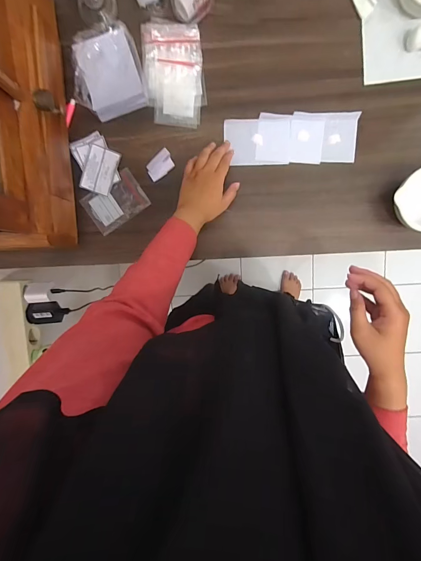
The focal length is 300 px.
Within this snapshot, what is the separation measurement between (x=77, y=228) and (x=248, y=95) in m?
0.360

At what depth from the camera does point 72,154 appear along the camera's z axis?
0.517m

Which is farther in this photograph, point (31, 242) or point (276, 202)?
point (276, 202)

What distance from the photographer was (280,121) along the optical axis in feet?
1.689

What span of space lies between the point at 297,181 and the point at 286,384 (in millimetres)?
401

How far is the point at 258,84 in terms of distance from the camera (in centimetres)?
51.1

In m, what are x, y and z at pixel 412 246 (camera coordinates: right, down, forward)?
(0.333, -0.055, 0.486)

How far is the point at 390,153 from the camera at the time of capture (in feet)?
1.676

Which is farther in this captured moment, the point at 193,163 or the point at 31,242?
the point at 193,163

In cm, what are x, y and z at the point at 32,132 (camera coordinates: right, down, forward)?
(-23.7, -19.5, 42.3)

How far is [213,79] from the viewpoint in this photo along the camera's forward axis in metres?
0.512

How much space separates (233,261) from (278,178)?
759 millimetres

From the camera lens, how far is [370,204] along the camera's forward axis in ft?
1.689

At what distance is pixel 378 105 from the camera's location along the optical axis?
0.507m

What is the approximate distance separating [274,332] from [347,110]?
0.428 metres

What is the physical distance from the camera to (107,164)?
20.49 inches

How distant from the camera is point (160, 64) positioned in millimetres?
510

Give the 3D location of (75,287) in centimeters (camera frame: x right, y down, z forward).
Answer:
(-38.8, 2.2, 88.1)

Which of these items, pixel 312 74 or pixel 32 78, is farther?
pixel 312 74

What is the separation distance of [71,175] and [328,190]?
434mm

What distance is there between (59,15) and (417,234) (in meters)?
0.681
